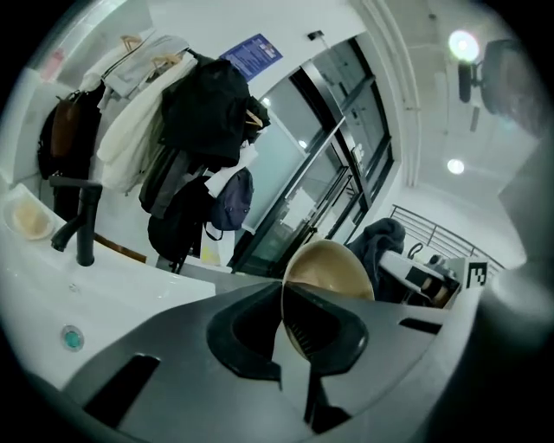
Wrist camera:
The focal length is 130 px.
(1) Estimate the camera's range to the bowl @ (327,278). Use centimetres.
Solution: The bowl @ (327,278) sits about 13.9 centimetres away.
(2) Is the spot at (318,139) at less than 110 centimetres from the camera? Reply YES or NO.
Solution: NO
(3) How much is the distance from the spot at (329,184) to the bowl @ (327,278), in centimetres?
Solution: Best guess: 216.2 centimetres.
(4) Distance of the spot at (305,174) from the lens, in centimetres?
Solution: Maybe 162.6 centimetres.
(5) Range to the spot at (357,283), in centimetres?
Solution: It's roughly 12.8 centimetres from the lens.
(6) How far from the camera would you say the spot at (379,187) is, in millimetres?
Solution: Its depth is about 3181 millimetres.
